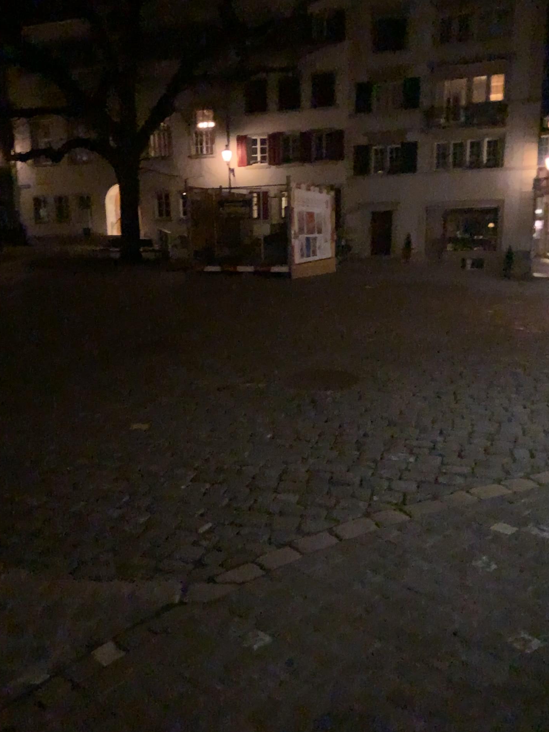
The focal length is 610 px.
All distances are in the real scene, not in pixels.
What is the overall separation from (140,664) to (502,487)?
210cm

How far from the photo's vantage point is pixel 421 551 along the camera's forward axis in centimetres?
270

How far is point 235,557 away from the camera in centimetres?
273

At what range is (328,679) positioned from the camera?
1.96 metres

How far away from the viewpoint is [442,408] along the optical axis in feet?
15.3

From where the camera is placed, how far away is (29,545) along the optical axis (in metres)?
2.85

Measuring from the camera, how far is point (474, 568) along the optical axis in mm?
2535

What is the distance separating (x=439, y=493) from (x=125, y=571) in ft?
5.43

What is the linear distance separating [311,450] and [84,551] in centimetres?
163

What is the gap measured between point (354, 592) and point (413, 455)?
5.01ft

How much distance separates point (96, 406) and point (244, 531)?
2.37m

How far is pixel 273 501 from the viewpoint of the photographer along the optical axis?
327cm

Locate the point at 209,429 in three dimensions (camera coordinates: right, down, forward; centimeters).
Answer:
(-46, 45, 438)

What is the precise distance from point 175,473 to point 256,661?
174 cm

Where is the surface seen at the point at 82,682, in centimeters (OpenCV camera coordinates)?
(-62, 102, 199)

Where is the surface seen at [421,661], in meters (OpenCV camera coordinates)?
(0.48, 0.97, 2.02)

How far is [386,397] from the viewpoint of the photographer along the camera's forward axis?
16.4 ft

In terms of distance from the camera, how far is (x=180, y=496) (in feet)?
11.0
